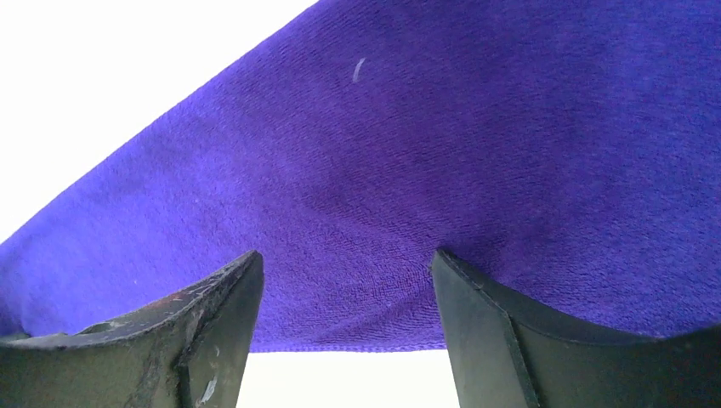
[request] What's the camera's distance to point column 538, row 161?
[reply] The depth is 11.7 cm.
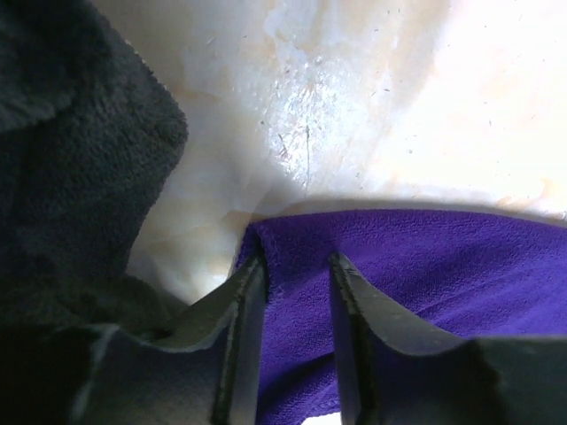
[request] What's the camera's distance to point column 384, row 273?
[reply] The depth is 17.7 cm.
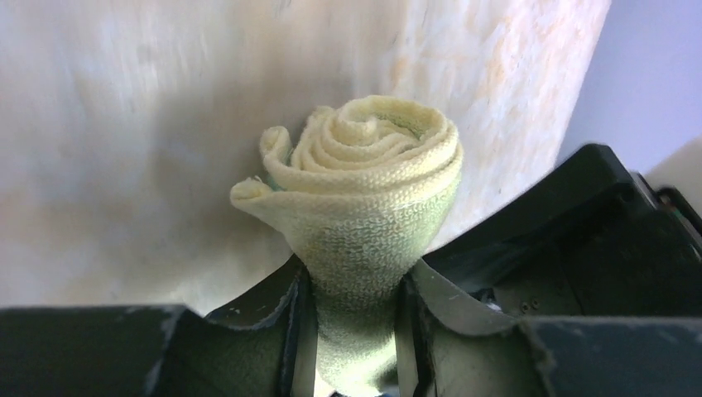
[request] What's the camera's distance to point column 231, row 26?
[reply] The depth is 10.2 cm.
